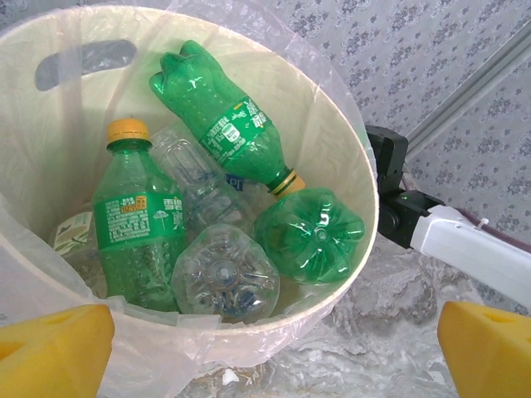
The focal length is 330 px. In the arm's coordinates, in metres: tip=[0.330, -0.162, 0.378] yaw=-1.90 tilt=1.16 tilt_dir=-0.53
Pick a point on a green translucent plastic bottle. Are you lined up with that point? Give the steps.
Green translucent plastic bottle: at (309, 232)
Going straight down, the gripper lands at: (211, 366)
Error right in the image ≈ 0.047 m
Error up in the image ≈ 0.073 m
Image right, in the arm's axes = (cos(yaw), sin(yaw)) = (cos(-1.90), sin(-1.90)) = (-0.323, -0.946)
Image up, in the arm's axes = (-sin(yaw), cos(yaw)) = (0.946, -0.323)
Move = error right * image right + error up * image up = 0.047 * (-0.323, -0.946) + 0.073 * (0.946, -0.323) = (0.054, -0.068) m
Target = tip + move = (0.330, -0.162) + (0.054, -0.068) = (0.384, -0.230) m
Length of the move = sqrt(0.054^2 + (-0.068)^2) = 0.087 m
Lined up (within 0.02 m)? 0.087 >= 0.02, so no
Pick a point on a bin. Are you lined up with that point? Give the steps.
Bin: at (78, 65)
Going straight down, the gripper lands at: (211, 366)
Error right in the image ≈ -0.122 m
Error up in the image ≈ 0.205 m
Image right, in the arm's axes = (cos(yaw), sin(yaw)) = (cos(-1.90), sin(-1.90)) = (-0.323, -0.946)
Image up, in the arm's axes = (-sin(yaw), cos(yaw)) = (0.946, -0.323)
Move = error right * image right + error up * image up = -0.122 * (-0.323, -0.946) + 0.205 * (0.946, -0.323) = (0.233, 0.049) m
Target = tip + move = (0.330, -0.162) + (0.233, 0.049) = (0.563, -0.113) m
Length of the move = sqrt(0.233^2 + 0.049^2) = 0.238 m
Lined up (within 0.02 m)? 0.238 >= 0.02, so no
